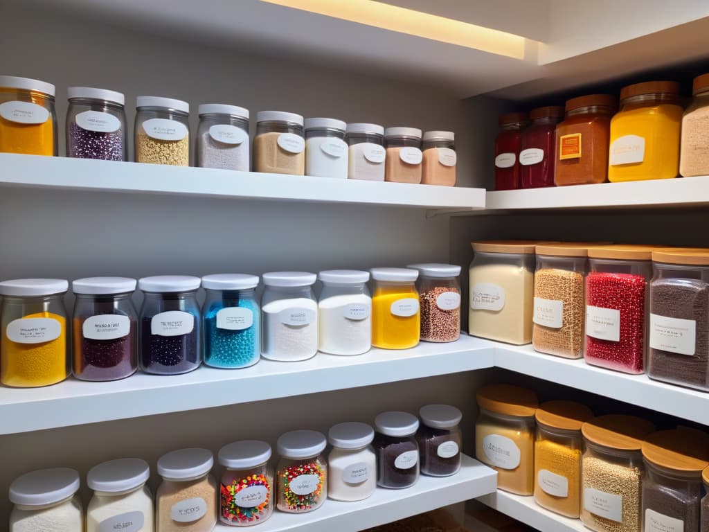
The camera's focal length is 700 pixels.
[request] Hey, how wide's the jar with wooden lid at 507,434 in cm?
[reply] 10.3
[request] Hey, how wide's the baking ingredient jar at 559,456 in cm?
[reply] 7.7
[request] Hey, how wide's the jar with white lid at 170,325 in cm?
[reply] 8.5
